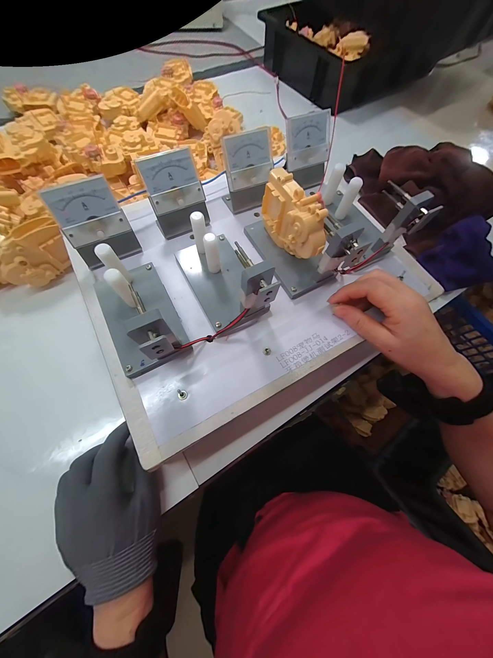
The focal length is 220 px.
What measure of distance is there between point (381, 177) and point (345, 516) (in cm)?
53.9

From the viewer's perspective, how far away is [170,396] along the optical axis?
8.75 inches

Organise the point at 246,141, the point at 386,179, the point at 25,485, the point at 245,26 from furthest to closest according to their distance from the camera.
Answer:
the point at 245,26, the point at 25,485, the point at 386,179, the point at 246,141

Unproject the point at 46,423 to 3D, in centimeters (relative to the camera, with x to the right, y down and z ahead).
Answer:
(-45.8, 21.6, 51.1)

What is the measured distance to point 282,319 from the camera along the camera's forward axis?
0.858ft

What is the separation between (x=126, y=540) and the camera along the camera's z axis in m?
0.201

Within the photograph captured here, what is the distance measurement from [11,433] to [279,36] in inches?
42.46

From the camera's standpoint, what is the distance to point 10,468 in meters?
0.457

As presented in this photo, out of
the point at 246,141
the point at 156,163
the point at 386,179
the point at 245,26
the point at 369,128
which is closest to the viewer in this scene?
the point at 156,163

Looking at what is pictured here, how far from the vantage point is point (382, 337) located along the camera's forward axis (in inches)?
9.27

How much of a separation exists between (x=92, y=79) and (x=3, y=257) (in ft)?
1.988

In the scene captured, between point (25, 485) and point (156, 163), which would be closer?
point (156, 163)

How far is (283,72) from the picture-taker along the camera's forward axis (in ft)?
1.893

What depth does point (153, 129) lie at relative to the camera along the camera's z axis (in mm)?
442

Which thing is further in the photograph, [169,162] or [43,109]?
[43,109]

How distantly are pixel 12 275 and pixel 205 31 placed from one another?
92.4 cm

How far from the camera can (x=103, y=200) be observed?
23.7cm

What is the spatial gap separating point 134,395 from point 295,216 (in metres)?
0.240

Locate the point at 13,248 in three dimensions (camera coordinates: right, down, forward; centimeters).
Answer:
(-29.0, -10.1, 27.8)

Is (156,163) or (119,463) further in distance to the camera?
(156,163)

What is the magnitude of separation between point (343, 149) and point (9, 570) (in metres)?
1.129

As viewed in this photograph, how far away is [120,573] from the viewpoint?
0.632 ft

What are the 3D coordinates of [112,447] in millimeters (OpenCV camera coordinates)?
(-136, 120, 226)
